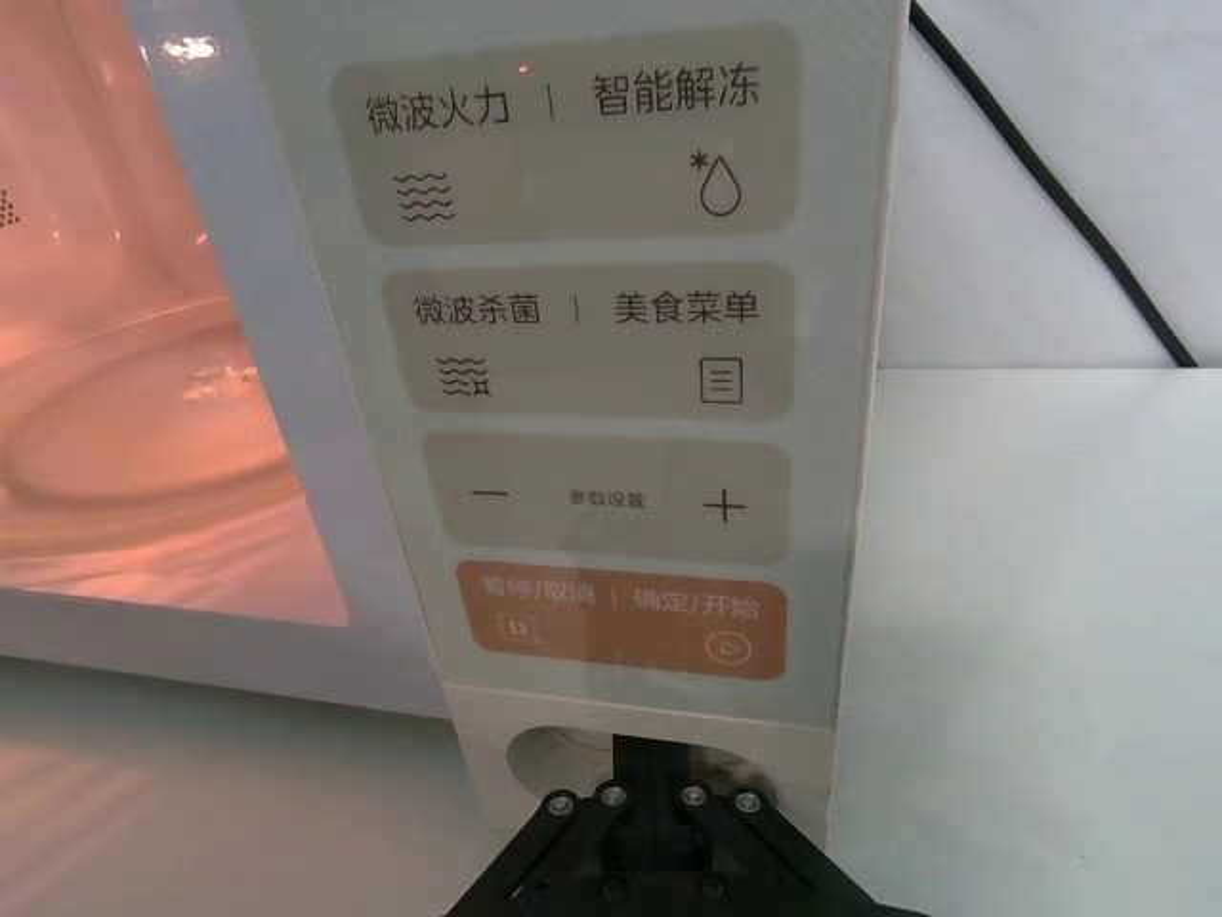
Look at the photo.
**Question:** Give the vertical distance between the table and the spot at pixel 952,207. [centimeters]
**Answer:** 8.6 centimetres.

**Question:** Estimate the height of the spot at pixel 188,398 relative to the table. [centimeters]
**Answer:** 5.2 centimetres.

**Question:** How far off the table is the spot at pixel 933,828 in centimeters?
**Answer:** 0.0 centimetres.

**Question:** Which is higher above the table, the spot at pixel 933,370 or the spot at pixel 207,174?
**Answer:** The spot at pixel 207,174.

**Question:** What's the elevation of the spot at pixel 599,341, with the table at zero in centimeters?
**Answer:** 14.6 centimetres.

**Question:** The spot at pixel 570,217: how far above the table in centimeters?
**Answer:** 16.3 centimetres.

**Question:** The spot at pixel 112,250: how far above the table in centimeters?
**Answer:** 8.6 centimetres.

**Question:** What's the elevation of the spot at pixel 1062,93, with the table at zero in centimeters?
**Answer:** 13.6 centimetres.

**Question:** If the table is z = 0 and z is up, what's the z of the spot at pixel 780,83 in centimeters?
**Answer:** 17.8 centimetres.

